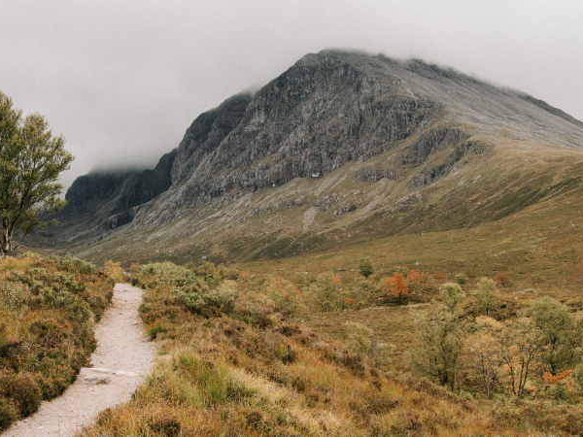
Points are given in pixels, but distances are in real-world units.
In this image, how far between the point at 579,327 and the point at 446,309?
17.4 m

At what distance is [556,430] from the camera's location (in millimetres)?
13071

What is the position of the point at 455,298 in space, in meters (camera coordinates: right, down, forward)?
(33.30, 16.46, 63.16)

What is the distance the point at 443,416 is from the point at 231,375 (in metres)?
8.30

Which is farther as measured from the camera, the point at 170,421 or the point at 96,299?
the point at 96,299

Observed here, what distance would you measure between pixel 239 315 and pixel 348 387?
6542mm

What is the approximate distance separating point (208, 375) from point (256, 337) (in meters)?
4.92

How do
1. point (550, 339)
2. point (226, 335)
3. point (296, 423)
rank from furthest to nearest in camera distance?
point (550, 339), point (226, 335), point (296, 423)

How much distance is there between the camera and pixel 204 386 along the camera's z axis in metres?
6.81

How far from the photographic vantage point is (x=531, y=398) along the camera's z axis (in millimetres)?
28787

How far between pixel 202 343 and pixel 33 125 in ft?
63.5

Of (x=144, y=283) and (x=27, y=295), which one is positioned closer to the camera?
(x=27, y=295)

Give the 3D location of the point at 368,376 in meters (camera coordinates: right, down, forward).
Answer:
(3.09, 6.40, 12.38)

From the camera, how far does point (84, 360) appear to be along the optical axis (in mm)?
8334

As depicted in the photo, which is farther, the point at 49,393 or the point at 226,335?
the point at 226,335

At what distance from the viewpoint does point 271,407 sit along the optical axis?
643cm

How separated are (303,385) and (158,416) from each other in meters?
5.32

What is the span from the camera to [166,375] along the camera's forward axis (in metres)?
6.84

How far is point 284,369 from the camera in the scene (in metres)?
9.58

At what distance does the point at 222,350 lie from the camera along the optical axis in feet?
30.4

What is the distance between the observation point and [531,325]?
1388 inches

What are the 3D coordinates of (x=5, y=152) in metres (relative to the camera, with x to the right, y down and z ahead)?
(-17.09, -3.89, 17.61)

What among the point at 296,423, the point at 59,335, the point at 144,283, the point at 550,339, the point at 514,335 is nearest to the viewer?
the point at 296,423
